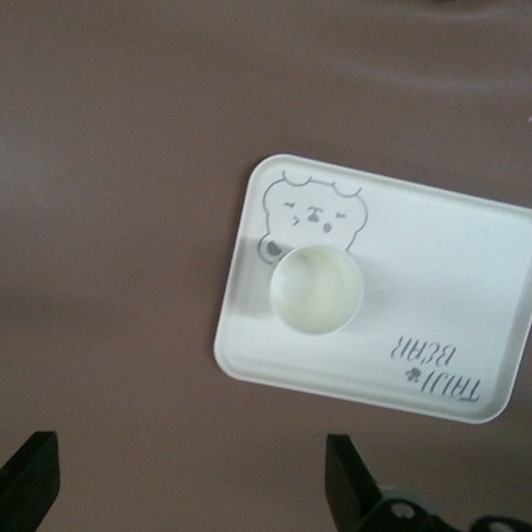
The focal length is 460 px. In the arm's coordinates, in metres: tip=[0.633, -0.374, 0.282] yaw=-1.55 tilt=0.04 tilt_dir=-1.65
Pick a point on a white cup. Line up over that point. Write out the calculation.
White cup: pixel (316, 280)
Where the gripper would land: (199, 322)
Error right in the picture ≈ 0.116 m
Error up in the picture ≈ 0.040 m
Picture right, in the arm's axes = (cos(yaw), sin(yaw)) = (cos(-1.55), sin(-1.55)) = (0.021, -1.000)
Picture up, in the arm's axes = (-sin(yaw), cos(yaw)) = (1.000, 0.021)
Move = error right × picture right + error up × picture up = 0.116 × (0.021, -1.000) + 0.040 × (1.000, 0.021) = (0.042, -0.115) m
Goal = tip + move = (0.633, -0.374) + (0.042, -0.115) = (0.675, -0.489) m
Length of the move = √(0.042² + (-0.115)²) = 0.122 m
Lined up to begin with (within 0.02 m)? 0.122 ≥ 0.02, so no
